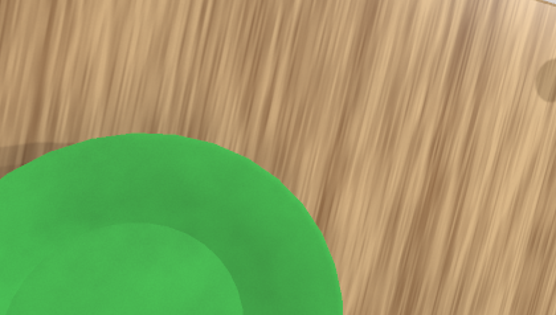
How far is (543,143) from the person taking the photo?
400 millimetres

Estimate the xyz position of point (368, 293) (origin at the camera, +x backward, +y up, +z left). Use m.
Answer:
(-0.369, -0.071, -0.046)

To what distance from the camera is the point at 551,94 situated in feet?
1.30

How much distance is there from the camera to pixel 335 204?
1.149 feet

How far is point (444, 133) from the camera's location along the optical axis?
0.37 meters

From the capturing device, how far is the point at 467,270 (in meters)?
0.39

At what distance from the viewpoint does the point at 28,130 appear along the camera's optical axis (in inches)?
10.94

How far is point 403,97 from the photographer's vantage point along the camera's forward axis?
356 mm

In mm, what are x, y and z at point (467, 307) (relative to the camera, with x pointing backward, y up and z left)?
(-399, -84, -104)

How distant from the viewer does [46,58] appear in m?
0.28
